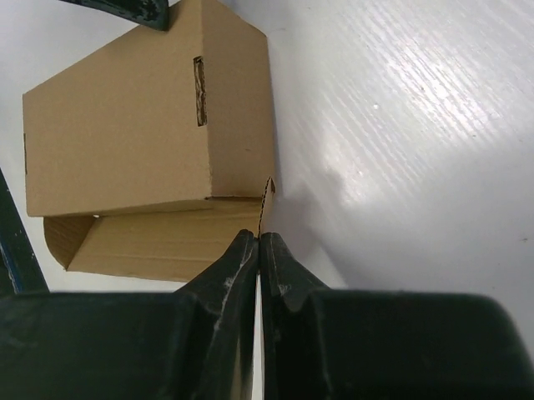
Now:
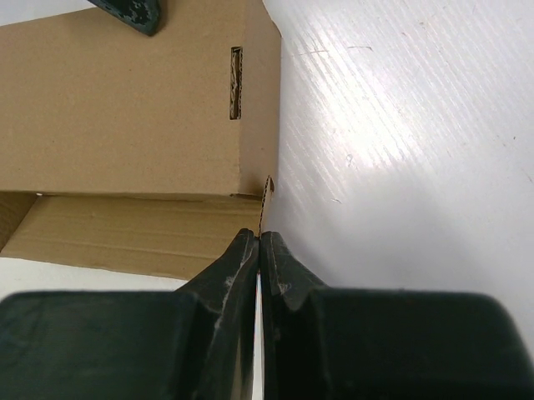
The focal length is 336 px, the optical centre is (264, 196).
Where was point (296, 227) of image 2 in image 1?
hidden
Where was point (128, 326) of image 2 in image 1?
on the gripper
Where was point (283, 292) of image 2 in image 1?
on the gripper
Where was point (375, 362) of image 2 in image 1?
on the gripper
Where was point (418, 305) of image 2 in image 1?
on the gripper
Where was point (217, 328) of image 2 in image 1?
on the gripper
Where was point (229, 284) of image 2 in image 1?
on the gripper
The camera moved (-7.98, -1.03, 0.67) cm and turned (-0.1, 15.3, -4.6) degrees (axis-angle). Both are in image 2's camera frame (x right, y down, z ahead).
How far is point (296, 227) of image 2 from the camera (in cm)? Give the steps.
Same point in image 1: hidden, so can't triangulate
Depth ≈ 19.3 cm
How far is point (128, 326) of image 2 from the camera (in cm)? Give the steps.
Same point in image 1: it moves with the camera, so can't triangulate
Depth ≈ 3.4 cm
